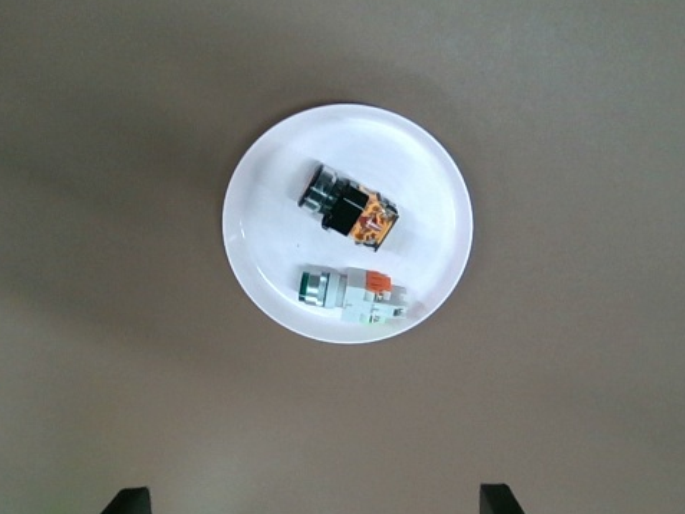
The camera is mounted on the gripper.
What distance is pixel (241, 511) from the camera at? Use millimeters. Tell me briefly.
Around 540mm.
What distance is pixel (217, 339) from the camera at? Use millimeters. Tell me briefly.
Around 470mm.
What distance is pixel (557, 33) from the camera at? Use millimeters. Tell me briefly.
Around 375mm.
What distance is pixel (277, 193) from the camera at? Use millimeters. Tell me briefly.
Around 419mm.
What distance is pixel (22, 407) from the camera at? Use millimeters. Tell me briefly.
Around 504mm.
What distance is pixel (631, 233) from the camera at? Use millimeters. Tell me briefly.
Around 421mm.
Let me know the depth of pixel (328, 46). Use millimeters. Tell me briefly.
385mm.
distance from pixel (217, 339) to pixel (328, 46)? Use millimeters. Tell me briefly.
That's roughly 248mm.
